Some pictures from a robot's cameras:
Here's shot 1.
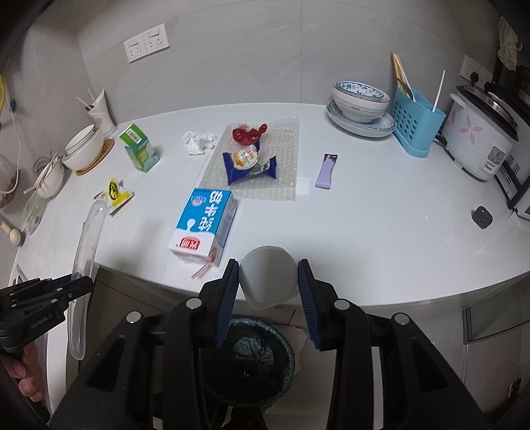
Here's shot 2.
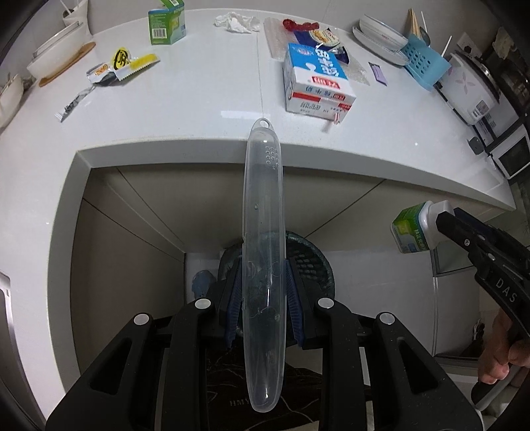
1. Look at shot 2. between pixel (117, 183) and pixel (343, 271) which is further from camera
Pixel (343, 271).
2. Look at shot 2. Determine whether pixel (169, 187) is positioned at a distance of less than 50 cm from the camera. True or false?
True.
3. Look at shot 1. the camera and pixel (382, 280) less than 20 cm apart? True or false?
False.
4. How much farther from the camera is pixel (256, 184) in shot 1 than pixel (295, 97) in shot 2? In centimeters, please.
18.8 cm.
